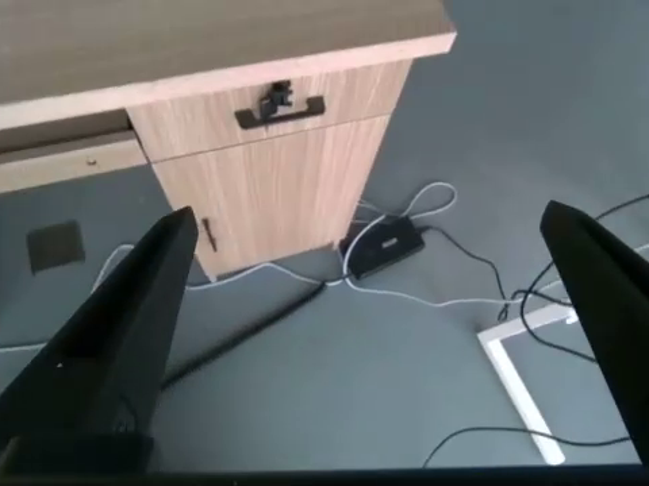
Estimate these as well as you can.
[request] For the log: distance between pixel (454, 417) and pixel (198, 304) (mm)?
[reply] Around 664 mm, point to point.
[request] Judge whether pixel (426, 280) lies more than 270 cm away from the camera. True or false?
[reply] false
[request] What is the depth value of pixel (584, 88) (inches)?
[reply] 57.6 in.
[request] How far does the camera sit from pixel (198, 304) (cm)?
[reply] Its depth is about 103.3 cm.
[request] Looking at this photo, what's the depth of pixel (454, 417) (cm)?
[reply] That's 104.2 cm.
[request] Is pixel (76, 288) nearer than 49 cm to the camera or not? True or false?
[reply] false
